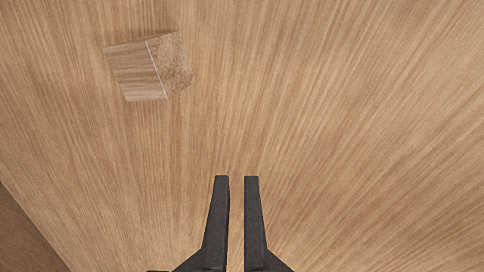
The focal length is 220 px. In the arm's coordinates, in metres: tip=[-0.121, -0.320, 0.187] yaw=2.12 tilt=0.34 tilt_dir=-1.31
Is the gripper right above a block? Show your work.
Block: pixel (151, 66)
Going straight down, the gripper lands at: (274, 109)
Offset right in the picture ≈ -0.078 m
Offset up in the picture ≈ 0.039 m
Picture right, in the arm's axes = (cos(yaw), sin(yaw)) = (cos(2.12), sin(2.12)) = (-0.522, 0.853)
Picture up, in the arm's axes = (-sin(yaw), cos(yaw)) = (-0.853, -0.522)
Move = offset right · picture right + offset up · picture up = -0.078 · (-0.522, 0.853) + 0.039 · (-0.853, -0.522) = (0.007, -0.087) m
New position = tip + move = (-0.121, -0.320) + (0.007, -0.087) = (-0.114, -0.407) m
Distance to move = √(0.007² + (-0.087)²) = 0.087 m
Lined up (within 0.02 m)? 0.087 ≥ 0.02, so no
